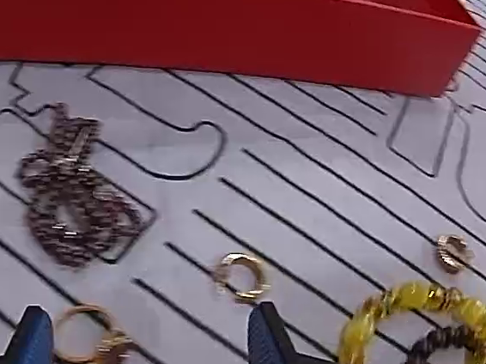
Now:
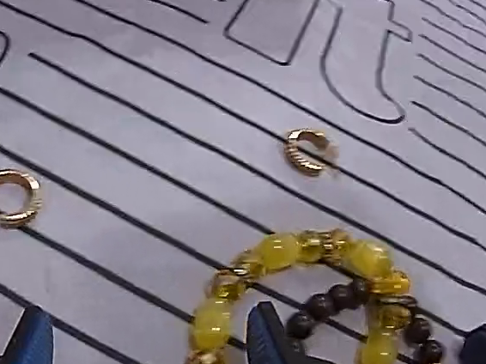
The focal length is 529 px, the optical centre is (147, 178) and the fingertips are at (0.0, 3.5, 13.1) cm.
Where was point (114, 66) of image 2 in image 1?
[310, 168]
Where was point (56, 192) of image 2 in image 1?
[276, 276]
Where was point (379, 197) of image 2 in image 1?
out of view
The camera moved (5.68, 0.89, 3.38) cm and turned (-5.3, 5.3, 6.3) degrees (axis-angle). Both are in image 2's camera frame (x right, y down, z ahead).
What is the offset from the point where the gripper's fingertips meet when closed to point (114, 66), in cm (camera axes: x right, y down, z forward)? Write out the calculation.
Match in image 1: (310, 168)
Lens distortion: small
With the camera's turn undone = (310, 168) rotated by (5.3, -5.3, -6.3) degrees = (254, 105)
Parallax in x = 254 - 114 = 140 px
Pixels from centre = 254 - 147 = 107 px
Depth = (focal length * move right - pixels from centre * move ahead) / parallax = (529 * 5.68 - 107 * 3.38) / 140 = (3004.72 - 361.66) / 140 = 2643.06 / 140 = 18.9 cm
Right of the camera = (x - centre x) * depth / focal length = (114 - 147) * 18.9 / 529 = -1.2 cm
Down from the camera = (y - centre y) * depth / focal length = (66 - 178) * 18.9 / 529 = -4.0 cm
From the fingertips = (right, down, depth) - fingertips = (-1.2, -4.0, 18.9) - (0.0, 3.5, 13.1) = (-1.2, -7.5, 5.8) cm
Between the fingers? no
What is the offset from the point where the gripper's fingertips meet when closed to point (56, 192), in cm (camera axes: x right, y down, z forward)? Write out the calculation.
Match in image 1: (276, 276)
Lens distortion: small
With the camera's turn undone = (276, 276) rotated by (5.3, -5.3, -6.3) degrees = (231, 213)
Parallax in x = 231 - 56 = 175 px
Pixels from centre = 231 - 147 = 84 px
Depth = (focal length * move right - pixels from centre * move ahead) / parallax = (529 * 5.68 - 84 * 3.38) / 175 = (3004.72 - 283.92) / 175 = 2720.8 / 175 = 15.5 cm
Right of the camera = (x - centre x) * depth / focal length = (56 - 147) * 15.5 / 529 = -2.7 cm
Down from the camera = (y - centre y) * depth / focal length = (192 - 178) * 15.5 / 529 = 0.4 cm
From the fingertips = (right, down, depth) - fingertips = (-2.7, 0.4, 15.5) - (0.0, 3.5, 13.1) = (-2.7, -3.1, 2.4) cm
Between the fingers? no
